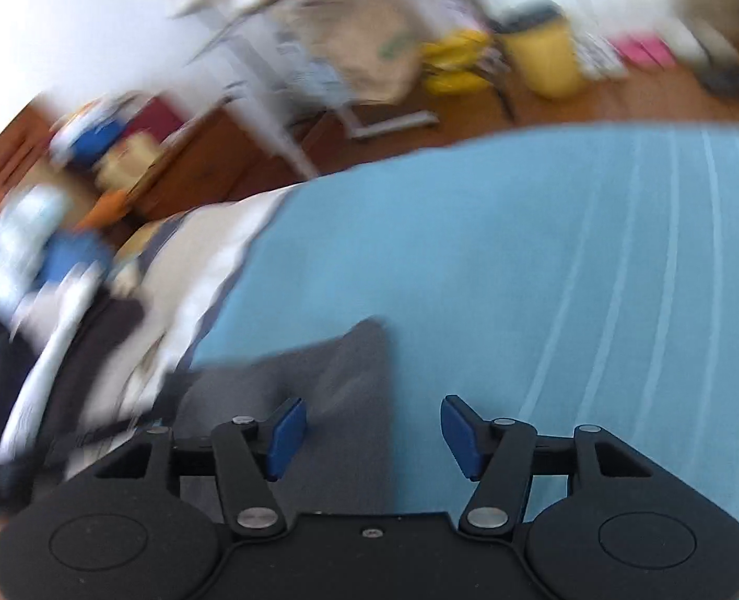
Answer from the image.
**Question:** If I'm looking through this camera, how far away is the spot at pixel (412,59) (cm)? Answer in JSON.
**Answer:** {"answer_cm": 114.8}

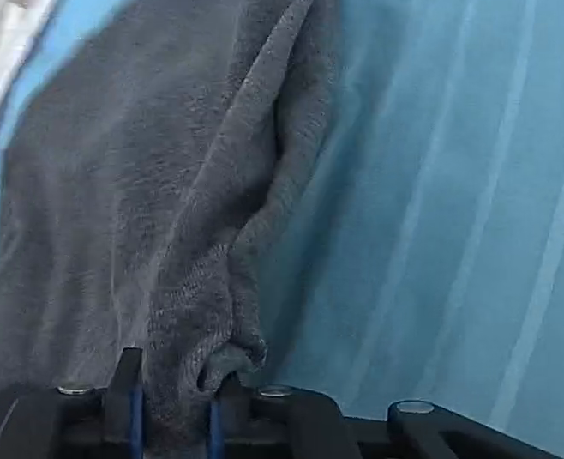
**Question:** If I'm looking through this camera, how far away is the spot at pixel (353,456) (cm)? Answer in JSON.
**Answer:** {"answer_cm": 7.8}

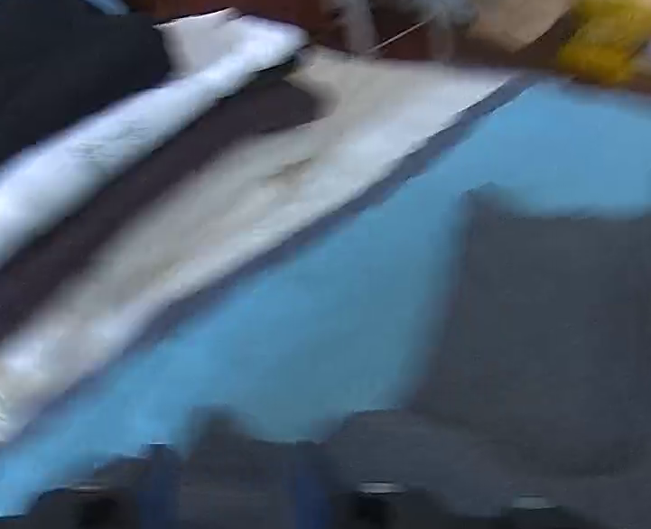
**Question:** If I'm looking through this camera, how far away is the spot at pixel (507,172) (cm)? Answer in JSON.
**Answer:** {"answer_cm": 50.6}

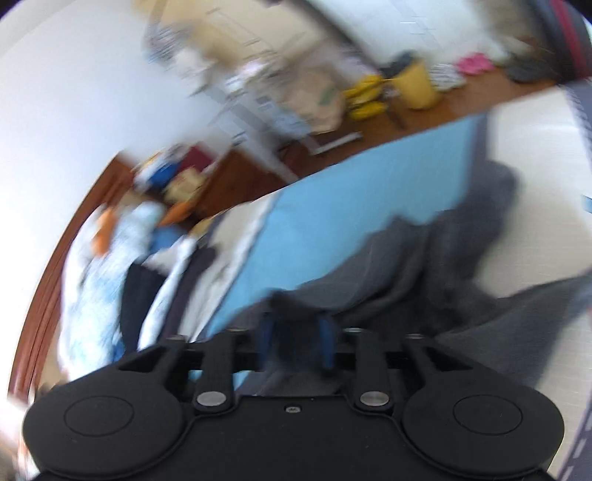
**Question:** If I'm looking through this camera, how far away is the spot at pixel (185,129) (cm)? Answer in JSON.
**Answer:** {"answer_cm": 158.0}

